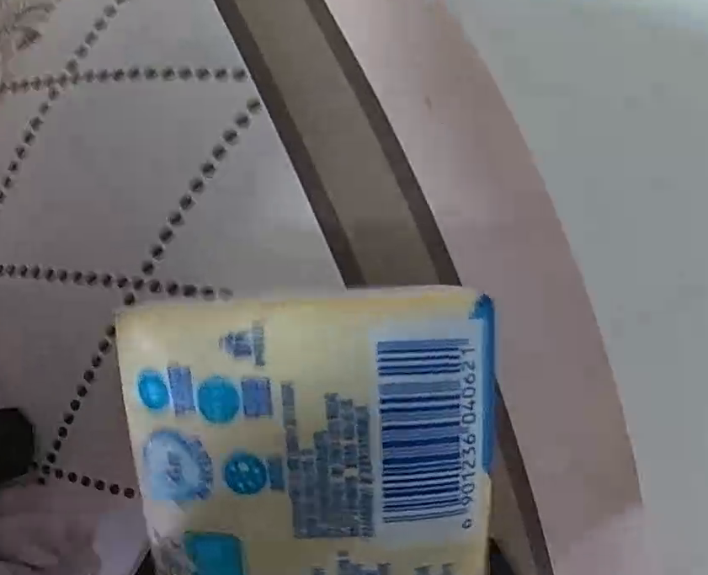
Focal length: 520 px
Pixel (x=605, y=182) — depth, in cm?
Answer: Roughly 12.5 cm from the viewpoint.
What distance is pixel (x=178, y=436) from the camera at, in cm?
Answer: Approximately 7.9 cm.
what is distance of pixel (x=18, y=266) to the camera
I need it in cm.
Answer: 13.5 cm, roughly.
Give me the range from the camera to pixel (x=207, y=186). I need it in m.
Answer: Estimated at 0.131 m.
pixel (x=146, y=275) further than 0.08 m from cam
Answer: Yes.
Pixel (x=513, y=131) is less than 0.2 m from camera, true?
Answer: Yes.
